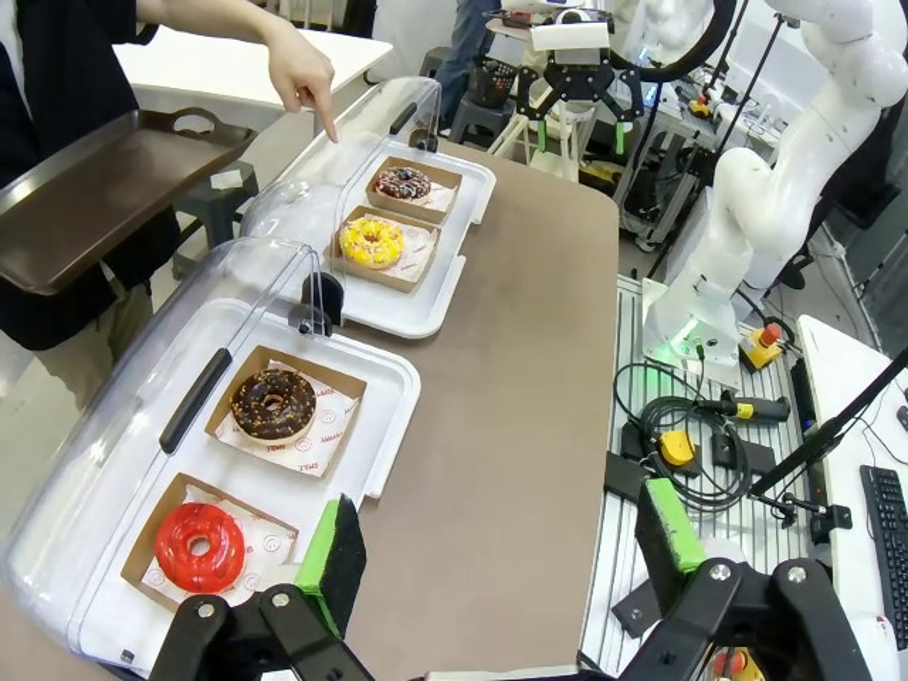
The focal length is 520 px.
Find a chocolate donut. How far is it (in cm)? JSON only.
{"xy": [273, 405], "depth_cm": 53.7}
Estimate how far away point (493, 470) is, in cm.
57.8
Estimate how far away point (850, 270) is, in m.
2.75
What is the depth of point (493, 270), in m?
0.79
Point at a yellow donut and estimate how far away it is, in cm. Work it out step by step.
Pixel: (371, 240)
Edges: (339, 243), (403, 243)
Apparent size = 403 - 339 = 64 px
Actual size ≈ 9.5 cm
Depth = focal length × actual size / apparent size = 520 × 9.5 / 64 = 77.2 cm
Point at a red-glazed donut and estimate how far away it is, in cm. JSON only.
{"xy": [209, 573], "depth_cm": 40.5}
